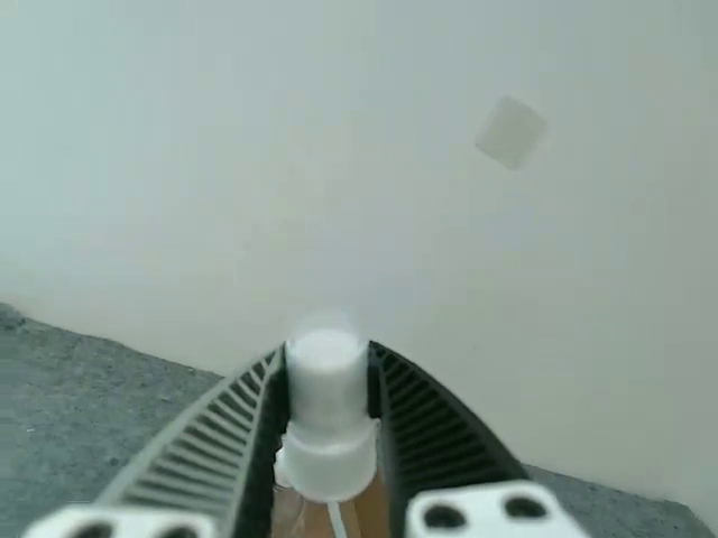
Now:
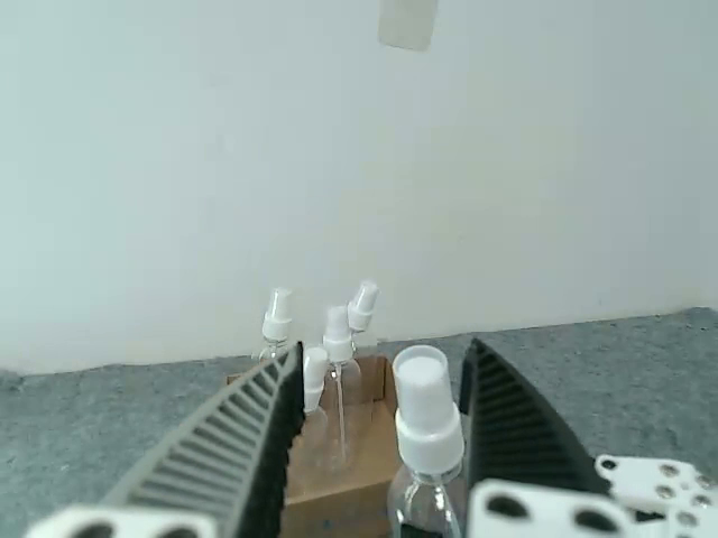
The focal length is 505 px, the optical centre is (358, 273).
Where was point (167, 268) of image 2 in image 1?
[201, 270]
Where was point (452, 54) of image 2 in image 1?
[542, 185]
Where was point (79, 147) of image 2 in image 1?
[172, 134]
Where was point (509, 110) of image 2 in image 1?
[574, 254]
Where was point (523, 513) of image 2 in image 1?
on the gripper
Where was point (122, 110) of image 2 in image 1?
[226, 118]
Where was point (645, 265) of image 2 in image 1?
[644, 444]
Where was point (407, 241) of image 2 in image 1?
[431, 334]
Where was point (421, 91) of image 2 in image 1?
[500, 206]
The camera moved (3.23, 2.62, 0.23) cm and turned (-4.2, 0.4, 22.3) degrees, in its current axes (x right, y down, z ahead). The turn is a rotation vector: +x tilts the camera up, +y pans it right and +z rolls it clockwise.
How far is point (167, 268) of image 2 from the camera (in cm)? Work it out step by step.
In image 1: (201, 270)
Lens distortion: small
With the camera's turn undone = (201, 270) rotated by (4.2, -0.4, -22.3) degrees = (201, 294)
Parallax in x = 201 − 167 = 34 px
Pixels from centre = 201 − 358 = -157 px
Depth = (focal length × move right − pixels from centre × move ahead) ÷ parallax = (505 × 3.23 − (-157) × 0.23) ÷ 34 = (1631.15 − (-36.11)) ÷ 34 = 1667.26 ÷ 34 = 49.0 cm
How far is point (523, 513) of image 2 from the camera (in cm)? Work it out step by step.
In image 1: it moves with the camera, so can't triangulate
Depth ≈ 7.0 cm
